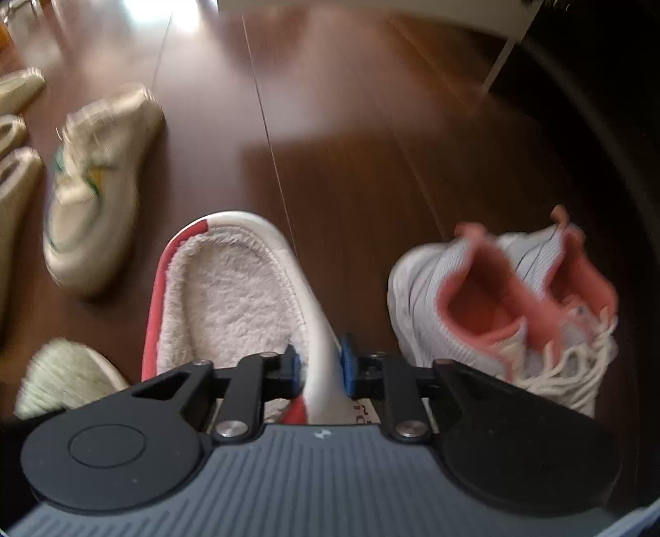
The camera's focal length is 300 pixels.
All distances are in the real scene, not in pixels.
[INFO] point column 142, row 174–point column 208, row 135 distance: 8 cm.
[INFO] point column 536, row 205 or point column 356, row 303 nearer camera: Point column 356, row 303.
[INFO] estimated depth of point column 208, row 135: 27 cm.
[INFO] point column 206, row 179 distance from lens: 26 cm.
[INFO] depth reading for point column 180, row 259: 14 cm.
